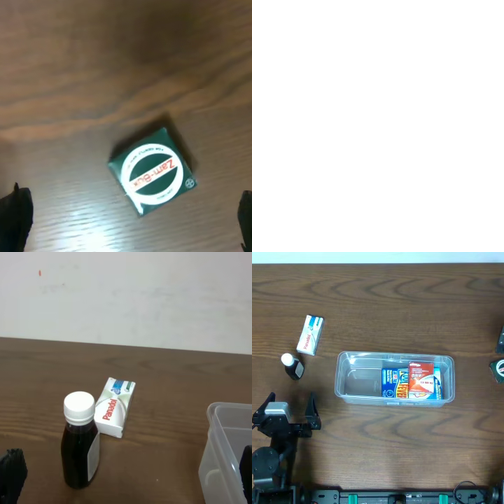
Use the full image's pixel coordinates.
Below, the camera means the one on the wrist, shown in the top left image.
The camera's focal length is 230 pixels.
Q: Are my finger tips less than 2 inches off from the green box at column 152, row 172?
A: no
